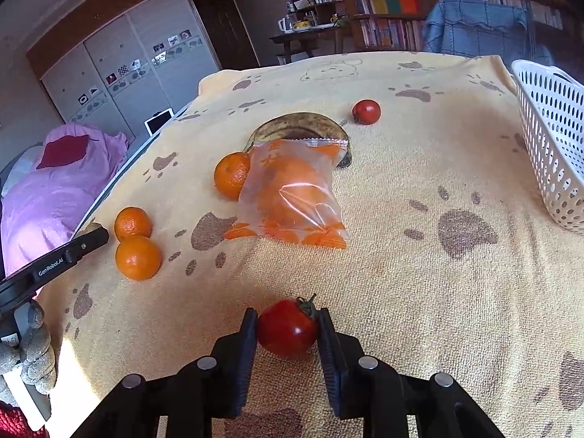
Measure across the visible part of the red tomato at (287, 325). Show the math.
True span ≈ 2.8 cm
Opposite edges: (283, 299), (293, 358)
Apparent span = sqrt((293 - 283)^2 + (358 - 299)^2) = 60 px
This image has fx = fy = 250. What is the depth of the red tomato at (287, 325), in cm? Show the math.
Distance = focal length * true span / apparent span = 250 * 2.8 / 60 = 11.7 cm
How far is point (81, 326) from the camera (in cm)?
18.0
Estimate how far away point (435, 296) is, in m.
0.118
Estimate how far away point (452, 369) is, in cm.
9.3
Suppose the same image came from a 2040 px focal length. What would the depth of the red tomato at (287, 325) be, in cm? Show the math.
Distance = focal length * true span / apparent span = 2040 * 2.8 / 60 = 95.2 cm
